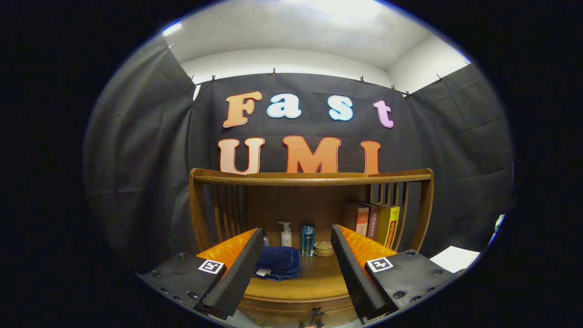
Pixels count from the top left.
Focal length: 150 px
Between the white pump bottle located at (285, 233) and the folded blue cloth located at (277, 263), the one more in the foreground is the folded blue cloth.
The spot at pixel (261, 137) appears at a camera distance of 0.869 m.
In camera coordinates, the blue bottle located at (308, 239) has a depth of 0.549 m.
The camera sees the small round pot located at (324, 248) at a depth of 0.519 m.
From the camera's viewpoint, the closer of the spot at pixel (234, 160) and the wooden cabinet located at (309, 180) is the wooden cabinet located at (309, 180).
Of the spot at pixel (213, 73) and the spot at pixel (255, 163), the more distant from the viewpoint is the spot at pixel (213, 73).
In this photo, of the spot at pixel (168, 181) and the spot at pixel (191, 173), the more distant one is the spot at pixel (168, 181).
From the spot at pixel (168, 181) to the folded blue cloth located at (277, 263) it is 0.828 m.
